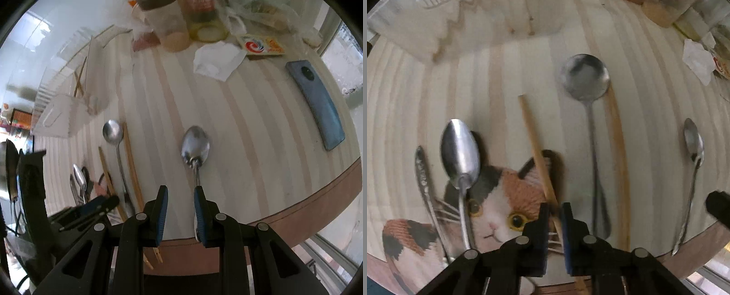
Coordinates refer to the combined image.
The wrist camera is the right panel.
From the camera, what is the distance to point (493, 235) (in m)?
0.147

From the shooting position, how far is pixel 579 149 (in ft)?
0.515

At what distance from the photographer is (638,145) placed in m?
0.158

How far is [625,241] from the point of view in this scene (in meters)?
0.148

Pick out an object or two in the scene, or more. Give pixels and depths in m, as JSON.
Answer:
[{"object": "cat-picture mat", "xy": [498, 197], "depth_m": 0.151}, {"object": "round-bowled spoon", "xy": [585, 77], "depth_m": 0.163}, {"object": "wooden chopstick", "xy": [533, 142], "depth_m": 0.156}, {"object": "oval spoon", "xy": [460, 153], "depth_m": 0.150}]

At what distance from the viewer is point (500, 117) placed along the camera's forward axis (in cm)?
15.9

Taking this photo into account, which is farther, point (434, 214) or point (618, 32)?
point (618, 32)

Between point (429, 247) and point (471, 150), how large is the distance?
142 mm

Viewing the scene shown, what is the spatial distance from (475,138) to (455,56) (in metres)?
0.118

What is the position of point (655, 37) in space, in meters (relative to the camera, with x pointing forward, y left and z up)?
(0.174, -0.156, 0.174)

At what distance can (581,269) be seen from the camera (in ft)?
0.199

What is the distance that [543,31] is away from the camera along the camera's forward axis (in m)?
0.170

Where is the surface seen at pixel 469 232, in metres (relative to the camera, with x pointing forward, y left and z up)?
(0.144, 0.084, -0.086)

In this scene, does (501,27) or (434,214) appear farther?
(501,27)

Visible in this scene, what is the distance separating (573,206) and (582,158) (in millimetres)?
47

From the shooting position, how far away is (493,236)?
14.7 centimetres

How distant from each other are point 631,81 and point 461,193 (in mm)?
219
